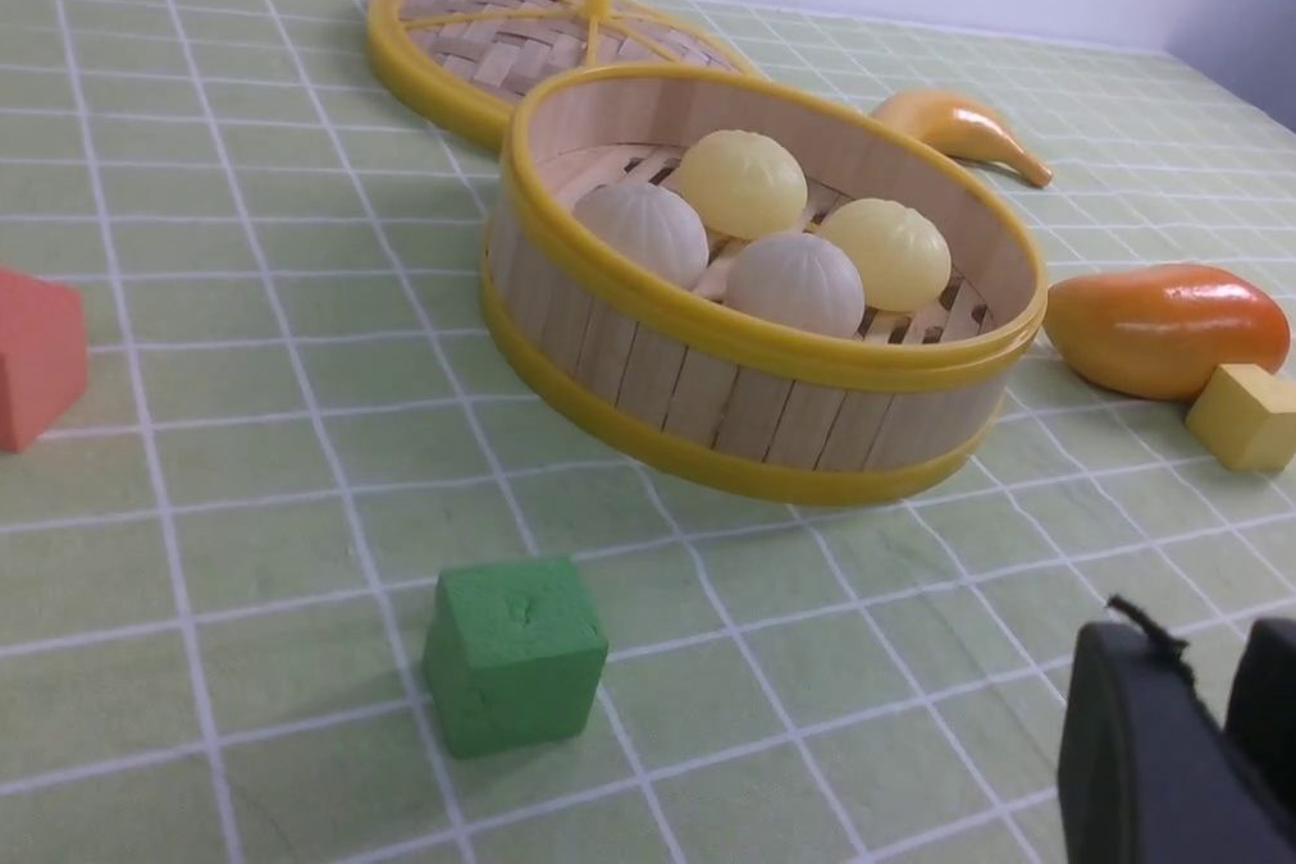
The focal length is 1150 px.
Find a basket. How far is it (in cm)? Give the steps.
Position in the image: (783, 414)
Endpoints: (500, 199), (1006, 377)
Apparent span = sqrt((1006 - 500)**2 + (377 - 199)**2) = 536 px
Actual span ~ 19.0 cm
Distance from the camera = focal length * actual span / apparent span = 1150 * 19.0 / 536 = 40.8 cm
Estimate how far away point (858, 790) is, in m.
0.314
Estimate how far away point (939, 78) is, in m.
0.849
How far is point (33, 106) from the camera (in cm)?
45.4
